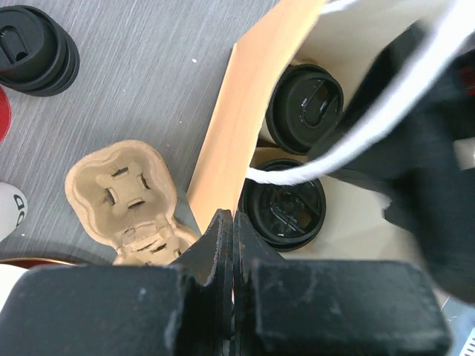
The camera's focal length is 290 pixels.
For the red cup at (5, 113), what's the left/right correction for the gripper in cm? Count left as positive.
+26.2
Checking: how far is the red cup at (5, 113) from my camera right now in cm?
33.1
